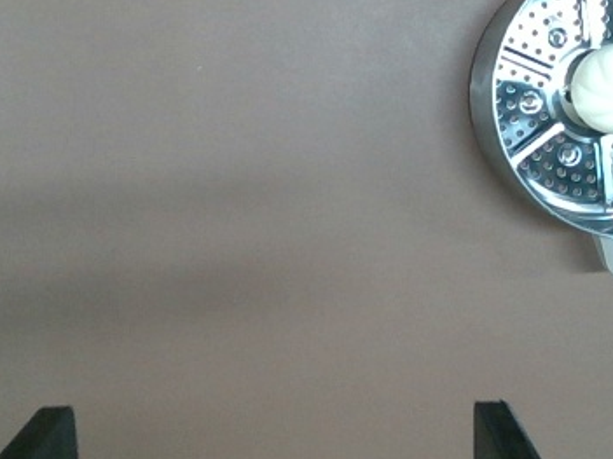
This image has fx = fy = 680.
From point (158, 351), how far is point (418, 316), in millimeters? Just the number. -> 245
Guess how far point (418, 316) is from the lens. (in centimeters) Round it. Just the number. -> 64
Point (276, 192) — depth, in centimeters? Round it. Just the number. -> 62
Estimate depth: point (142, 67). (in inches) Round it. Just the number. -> 23
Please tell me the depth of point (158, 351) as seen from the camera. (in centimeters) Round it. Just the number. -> 65
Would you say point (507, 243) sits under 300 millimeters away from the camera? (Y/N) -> N.
